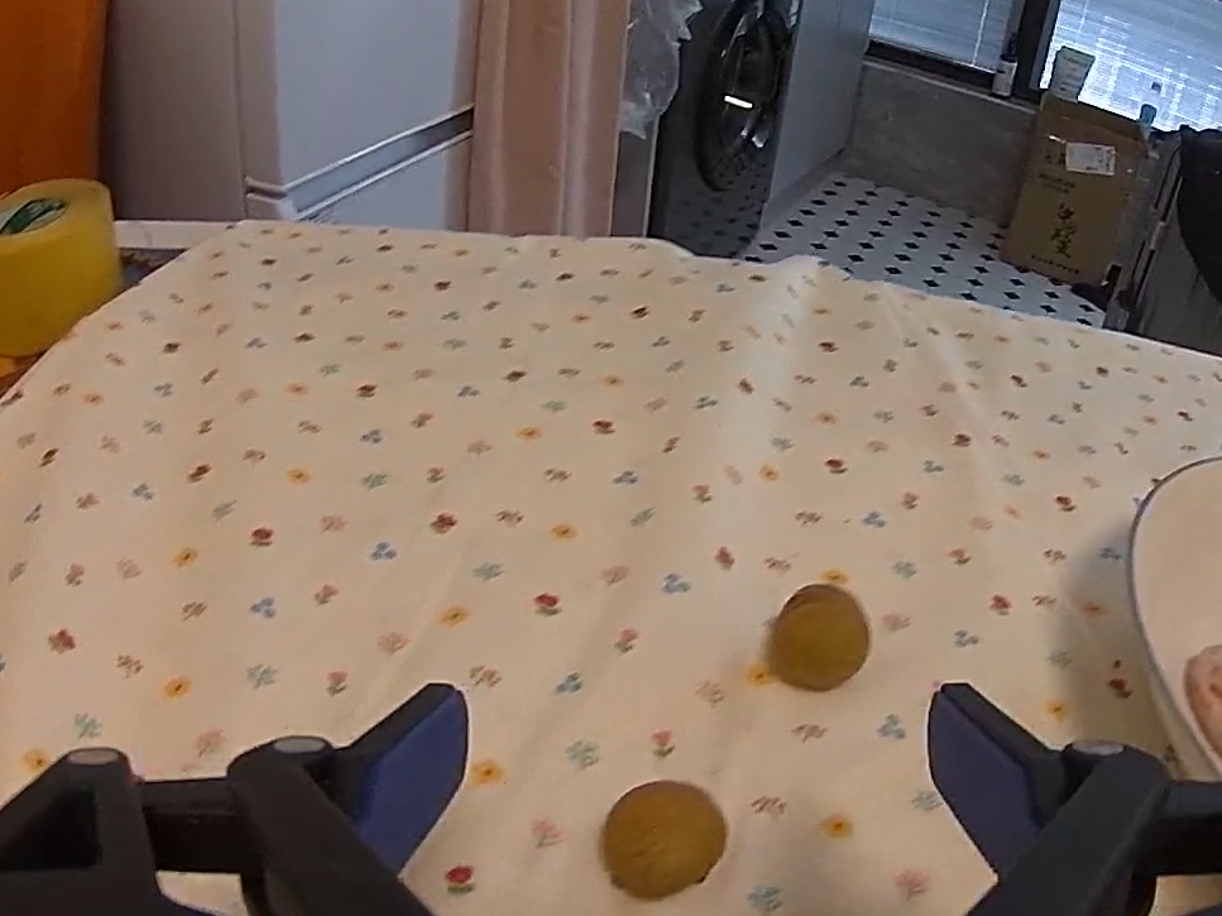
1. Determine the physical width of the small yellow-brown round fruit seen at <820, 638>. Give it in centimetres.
2.7 centimetres
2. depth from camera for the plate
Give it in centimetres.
28.7 centimetres
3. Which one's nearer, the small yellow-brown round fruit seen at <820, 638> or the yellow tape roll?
the small yellow-brown round fruit
